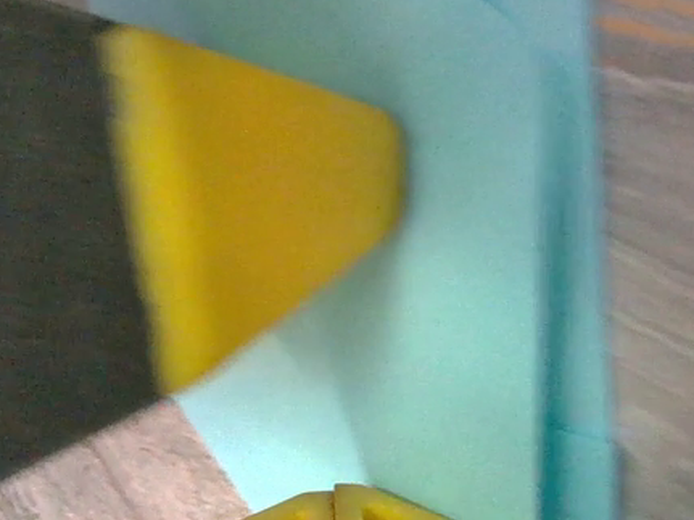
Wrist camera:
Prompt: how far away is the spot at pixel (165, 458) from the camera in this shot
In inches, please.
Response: Roughly 5.6 in.

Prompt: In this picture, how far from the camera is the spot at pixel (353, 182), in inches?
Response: 2.9 in from the camera.

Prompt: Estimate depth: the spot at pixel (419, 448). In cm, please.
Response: Approximately 8.9 cm.

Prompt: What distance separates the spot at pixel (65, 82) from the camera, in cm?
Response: Roughly 5.3 cm.

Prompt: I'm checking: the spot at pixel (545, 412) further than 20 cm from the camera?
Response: No.

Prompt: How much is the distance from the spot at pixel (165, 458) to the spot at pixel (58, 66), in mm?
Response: About 110 mm, straight-line.

